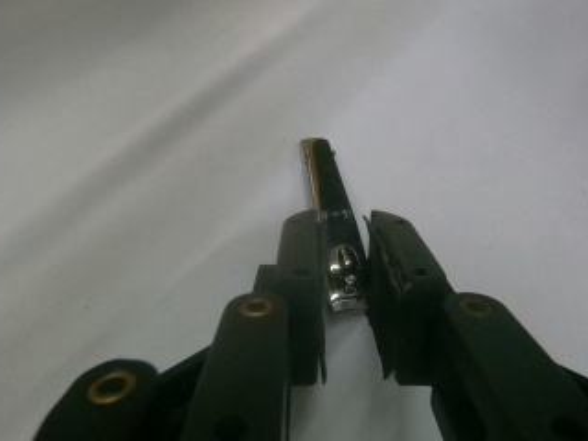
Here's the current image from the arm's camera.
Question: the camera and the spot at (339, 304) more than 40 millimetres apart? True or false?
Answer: True.

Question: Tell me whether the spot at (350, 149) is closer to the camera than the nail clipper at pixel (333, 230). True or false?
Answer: False.

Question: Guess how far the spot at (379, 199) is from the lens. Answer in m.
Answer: 0.127 metres.

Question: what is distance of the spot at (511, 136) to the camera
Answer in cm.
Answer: 14.8 centimetres.

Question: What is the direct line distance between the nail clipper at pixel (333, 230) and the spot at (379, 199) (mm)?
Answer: 36 millimetres.

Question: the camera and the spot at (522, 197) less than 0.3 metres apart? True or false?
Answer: True.

